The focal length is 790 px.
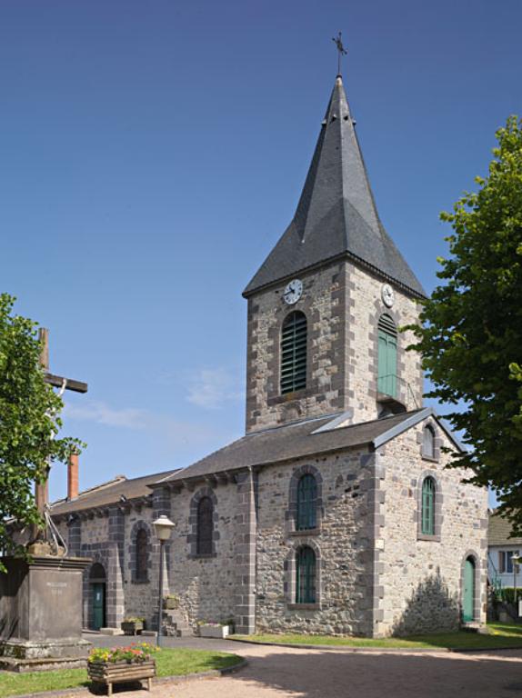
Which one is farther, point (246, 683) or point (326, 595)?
point (326, 595)

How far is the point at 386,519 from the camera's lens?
2178 cm

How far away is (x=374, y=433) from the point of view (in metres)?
22.6

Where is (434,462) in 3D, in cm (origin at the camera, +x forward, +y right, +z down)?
(2394, 528, 345)

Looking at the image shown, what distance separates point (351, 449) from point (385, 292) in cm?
942

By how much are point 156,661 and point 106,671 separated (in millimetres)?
3378

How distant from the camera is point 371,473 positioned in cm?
2166

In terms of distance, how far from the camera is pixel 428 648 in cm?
1909

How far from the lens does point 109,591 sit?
31.4 metres

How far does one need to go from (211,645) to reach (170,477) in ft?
29.0

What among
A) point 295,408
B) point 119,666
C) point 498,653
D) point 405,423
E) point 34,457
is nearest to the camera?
point 119,666

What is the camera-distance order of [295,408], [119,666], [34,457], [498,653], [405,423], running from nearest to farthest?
[119,666] → [34,457] → [498,653] → [405,423] → [295,408]

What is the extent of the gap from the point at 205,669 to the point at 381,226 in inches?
878

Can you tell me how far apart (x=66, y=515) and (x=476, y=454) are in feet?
84.7

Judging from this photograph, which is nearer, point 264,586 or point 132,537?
point 264,586

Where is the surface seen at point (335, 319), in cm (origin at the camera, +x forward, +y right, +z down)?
(2844, 268, -107)

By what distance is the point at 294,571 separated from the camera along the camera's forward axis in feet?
76.8

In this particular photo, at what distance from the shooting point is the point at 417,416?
23641 millimetres

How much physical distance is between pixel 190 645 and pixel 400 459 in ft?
25.6

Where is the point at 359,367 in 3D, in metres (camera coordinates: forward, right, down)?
(28.20, 3.54, 0.67)

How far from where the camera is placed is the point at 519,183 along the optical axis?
42.8 ft

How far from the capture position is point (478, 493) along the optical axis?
2581 cm

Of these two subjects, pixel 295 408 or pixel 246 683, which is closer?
pixel 246 683
